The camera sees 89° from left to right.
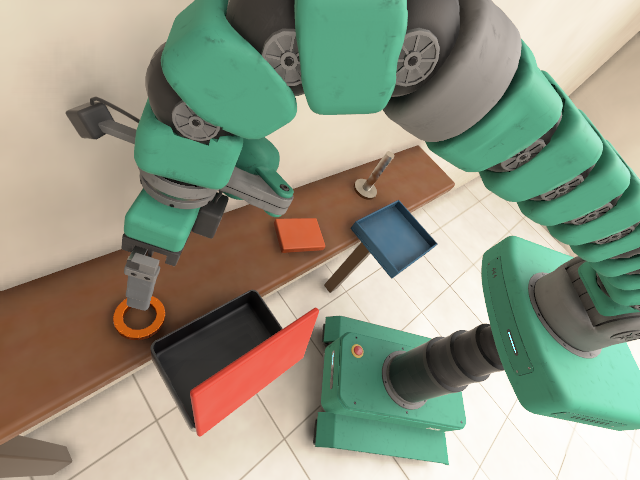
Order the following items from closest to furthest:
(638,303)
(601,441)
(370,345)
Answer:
1. (638,303)
2. (370,345)
3. (601,441)

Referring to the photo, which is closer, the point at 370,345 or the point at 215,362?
the point at 215,362

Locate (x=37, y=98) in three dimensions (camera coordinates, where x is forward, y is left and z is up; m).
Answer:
(0.274, 0.236, 0.118)

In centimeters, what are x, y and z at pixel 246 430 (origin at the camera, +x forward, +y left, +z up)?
(111.6, 25.0, -64.8)

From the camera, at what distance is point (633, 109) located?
2.008 metres

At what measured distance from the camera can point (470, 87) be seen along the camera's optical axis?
20.2 centimetres

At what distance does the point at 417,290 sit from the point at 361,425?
811 mm

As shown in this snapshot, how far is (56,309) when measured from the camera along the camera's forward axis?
435 millimetres

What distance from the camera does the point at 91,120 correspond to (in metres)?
0.264

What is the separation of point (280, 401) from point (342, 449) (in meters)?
0.269

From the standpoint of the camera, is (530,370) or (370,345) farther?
(370,345)

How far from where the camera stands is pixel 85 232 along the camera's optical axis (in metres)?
0.433

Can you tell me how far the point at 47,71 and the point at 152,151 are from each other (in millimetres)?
134

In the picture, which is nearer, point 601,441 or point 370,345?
point 370,345

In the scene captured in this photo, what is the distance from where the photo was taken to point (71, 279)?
461mm

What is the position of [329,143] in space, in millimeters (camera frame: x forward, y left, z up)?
(654, -19, 193)

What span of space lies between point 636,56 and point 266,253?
2599 millimetres

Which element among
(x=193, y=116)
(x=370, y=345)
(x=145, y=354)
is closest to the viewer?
(x=193, y=116)

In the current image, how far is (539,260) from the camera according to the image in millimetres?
755

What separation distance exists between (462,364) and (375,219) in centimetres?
48.2

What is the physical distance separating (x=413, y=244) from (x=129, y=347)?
58.0 cm

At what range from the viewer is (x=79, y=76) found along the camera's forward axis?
11.06 inches

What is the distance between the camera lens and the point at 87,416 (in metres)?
0.984
